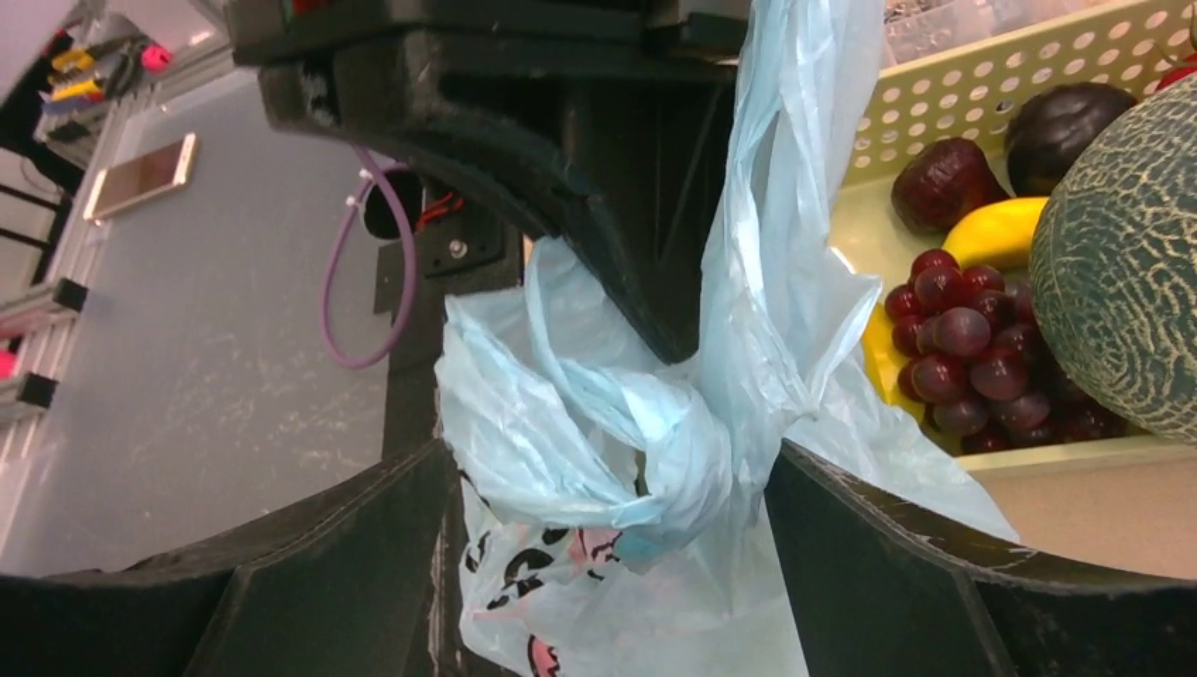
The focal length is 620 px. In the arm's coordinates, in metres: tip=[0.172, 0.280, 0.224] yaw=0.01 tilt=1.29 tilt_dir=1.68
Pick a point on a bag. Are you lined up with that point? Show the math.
Bag: at (562, 429)
Spot straight below the gripper: (601, 455)
Gap right in the image ≈ 0.005 m, ignoring height (the point only appears left of the landing spot because of the viewpoint)
Gap up in the image ≈ -0.005 m, ignoring height (the point only appears above the landing spot because of the viewpoint)
Image right, in the arm's axes = (cos(yaw), sin(yaw)) = (cos(0.01), sin(0.01)) = (1.000, 0.010)
Image up, in the arm's axes = (-sin(yaw), cos(yaw)) = (-0.010, 1.000)
Move = gap right × image right + gap up × image up = 0.005 × (1.000, 0.010) + (-0.005) × (-0.010, 1.000) = (0.005, -0.005) m
Goal = tip + move = (0.172, 0.280) + (0.005, -0.005) = (0.177, 0.275) m
Distance to move = √(0.005² + (-0.005)²) = 0.007 m
Lined up (within 0.02 m)? 0.007 < 0.02, so yes
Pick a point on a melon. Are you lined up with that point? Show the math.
Melon: at (1115, 233)
Spot straight below the gripper: (601, 455)
Gap right in the image ≈ 0.139 m
Gap up in the image ≈ 0.062 m
Image right, in the arm's axes = (cos(yaw), sin(yaw)) = (cos(0.01), sin(0.01)) = (1.000, 0.010)
Image up, in the arm's axes = (-sin(yaw), cos(yaw)) = (-0.010, 1.000)
Move = gap right × image right + gap up × image up = 0.139 × (1.000, 0.010) + 0.062 × (-0.010, 1.000) = (0.138, 0.063) m
Goal = tip + move = (0.172, 0.280) + (0.138, 0.063) = (0.310, 0.343) m
Distance to move = √(0.138² + 0.063²) = 0.152 m
Lined up (within 0.02 m)? 0.152 ≥ 0.02, so no
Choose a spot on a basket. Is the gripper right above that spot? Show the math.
Basket: at (945, 98)
Spot straight below the gripper: (601, 455)
Gap right in the image ≈ 0.143 m
Gap up in the image ≈ 0.224 m
Image right, in the arm's axes = (cos(yaw), sin(yaw)) = (cos(0.01), sin(0.01)) = (1.000, 0.010)
Image up, in the arm's axes = (-sin(yaw), cos(yaw)) = (-0.010, 1.000)
Move = gap right × image right + gap up × image up = 0.143 × (1.000, 0.010) + 0.224 × (-0.010, 1.000) = (0.141, 0.225) m
Goal = tip + move = (0.172, 0.280) + (0.141, 0.225) = (0.313, 0.505) m
Distance to move = √(0.141² + 0.225²) = 0.266 m
Lined up (within 0.02 m)? 0.266 ≥ 0.02, so no
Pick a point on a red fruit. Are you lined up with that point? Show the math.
Red fruit: at (940, 288)
Spot straight below the gripper: (601, 455)
Gap right in the image ≈ 0.112 m
Gap up in the image ≈ 0.100 m
Image right, in the arm's axes = (cos(yaw), sin(yaw)) = (cos(0.01), sin(0.01)) = (1.000, 0.010)
Image up, in the arm's axes = (-sin(yaw), cos(yaw)) = (-0.010, 1.000)
Move = gap right × image right + gap up × image up = 0.112 × (1.000, 0.010) + 0.100 × (-0.010, 1.000) = (0.111, 0.101) m
Goal = tip + move = (0.172, 0.280) + (0.111, 0.101) = (0.283, 0.381) m
Distance to move = √(0.111² + 0.101²) = 0.150 m
Lined up (within 0.02 m)? 0.150 ≥ 0.02, so no
